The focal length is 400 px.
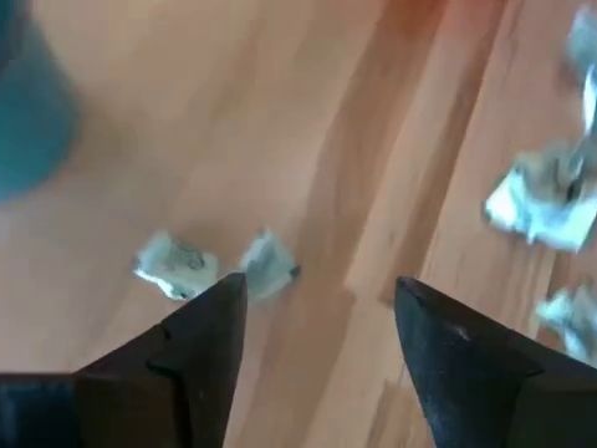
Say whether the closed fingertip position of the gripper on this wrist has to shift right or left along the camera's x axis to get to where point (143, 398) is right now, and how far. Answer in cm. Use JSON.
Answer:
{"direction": "left", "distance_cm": 2.7}

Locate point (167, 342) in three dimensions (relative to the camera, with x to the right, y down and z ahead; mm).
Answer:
(-22, 20, 67)

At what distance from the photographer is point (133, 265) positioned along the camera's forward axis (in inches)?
8.50

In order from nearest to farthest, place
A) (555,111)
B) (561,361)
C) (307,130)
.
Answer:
1. (561,361)
2. (307,130)
3. (555,111)

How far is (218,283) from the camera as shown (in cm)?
9.9

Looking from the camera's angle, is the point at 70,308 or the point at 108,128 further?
the point at 108,128

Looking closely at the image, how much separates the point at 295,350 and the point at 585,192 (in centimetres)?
22.9

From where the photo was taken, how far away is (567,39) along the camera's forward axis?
1.031 ft

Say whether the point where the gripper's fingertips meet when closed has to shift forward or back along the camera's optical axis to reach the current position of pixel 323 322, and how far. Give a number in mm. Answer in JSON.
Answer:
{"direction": "forward", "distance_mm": 123}

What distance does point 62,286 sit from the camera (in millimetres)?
206

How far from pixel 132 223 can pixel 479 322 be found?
0.191 m

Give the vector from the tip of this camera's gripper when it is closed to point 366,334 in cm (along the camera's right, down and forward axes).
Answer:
(3.2, 4.4, 12.7)

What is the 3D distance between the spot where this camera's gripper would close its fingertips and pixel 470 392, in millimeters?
44

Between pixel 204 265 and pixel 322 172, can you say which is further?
pixel 322 172

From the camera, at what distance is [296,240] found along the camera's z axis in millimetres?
239

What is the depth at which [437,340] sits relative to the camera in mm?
86

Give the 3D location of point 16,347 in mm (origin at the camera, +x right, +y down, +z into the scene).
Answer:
(-141, 62, 195)

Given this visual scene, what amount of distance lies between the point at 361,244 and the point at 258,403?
0.108m

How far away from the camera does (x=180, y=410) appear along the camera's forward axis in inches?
2.41

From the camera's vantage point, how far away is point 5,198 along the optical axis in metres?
0.207

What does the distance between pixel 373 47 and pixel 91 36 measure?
0.181 metres

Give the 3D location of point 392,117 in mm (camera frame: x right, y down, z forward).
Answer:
(63, -71, 271)

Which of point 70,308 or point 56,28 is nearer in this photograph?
point 70,308

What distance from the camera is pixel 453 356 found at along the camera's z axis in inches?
3.14

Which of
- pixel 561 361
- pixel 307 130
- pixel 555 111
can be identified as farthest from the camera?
pixel 555 111

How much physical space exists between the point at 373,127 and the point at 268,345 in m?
0.153

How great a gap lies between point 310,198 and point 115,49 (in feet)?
0.482
